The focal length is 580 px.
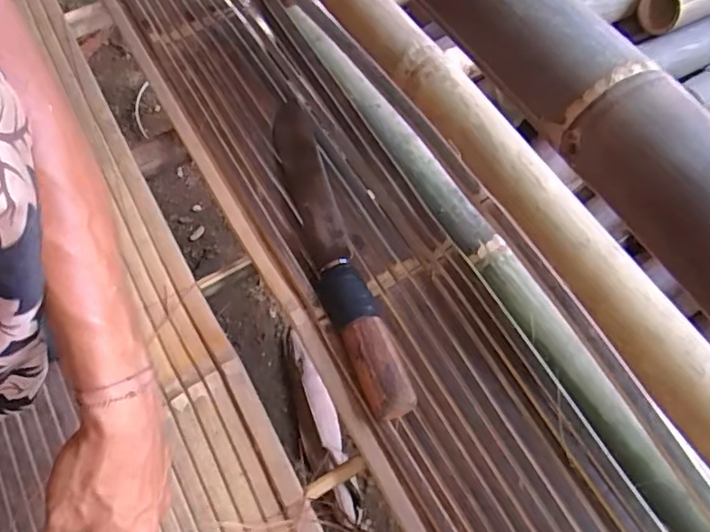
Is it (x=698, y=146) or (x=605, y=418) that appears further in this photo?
(x=605, y=418)

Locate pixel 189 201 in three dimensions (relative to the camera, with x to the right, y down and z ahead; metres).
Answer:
(-0.292, -0.113, 1.003)

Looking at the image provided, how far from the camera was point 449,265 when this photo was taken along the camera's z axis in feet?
1.677

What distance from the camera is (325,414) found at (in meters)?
0.810

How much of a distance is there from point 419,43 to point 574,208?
20.3 cm

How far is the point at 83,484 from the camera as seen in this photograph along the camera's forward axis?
0.317m

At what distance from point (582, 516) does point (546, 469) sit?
40 mm

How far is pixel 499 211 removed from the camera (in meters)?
0.406

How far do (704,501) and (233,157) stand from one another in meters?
0.475

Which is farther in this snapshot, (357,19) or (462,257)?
(357,19)

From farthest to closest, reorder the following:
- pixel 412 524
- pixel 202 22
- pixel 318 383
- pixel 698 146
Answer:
pixel 318 383, pixel 202 22, pixel 412 524, pixel 698 146

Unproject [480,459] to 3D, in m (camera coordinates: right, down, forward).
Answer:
(0.098, 0.153, 0.459)

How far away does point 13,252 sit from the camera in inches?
9.67

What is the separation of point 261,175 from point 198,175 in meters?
0.472

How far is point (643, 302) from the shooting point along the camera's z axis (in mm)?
397

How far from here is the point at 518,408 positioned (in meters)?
0.477

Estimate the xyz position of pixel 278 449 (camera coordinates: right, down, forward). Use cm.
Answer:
(-6.3, 15.1, 47.3)

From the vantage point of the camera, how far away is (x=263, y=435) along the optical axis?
47.8 cm

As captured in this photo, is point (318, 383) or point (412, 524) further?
point (318, 383)

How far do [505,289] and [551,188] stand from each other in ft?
0.395

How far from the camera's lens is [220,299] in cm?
55.9

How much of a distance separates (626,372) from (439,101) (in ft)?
0.830

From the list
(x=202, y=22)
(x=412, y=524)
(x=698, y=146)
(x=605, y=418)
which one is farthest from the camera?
(x=202, y=22)
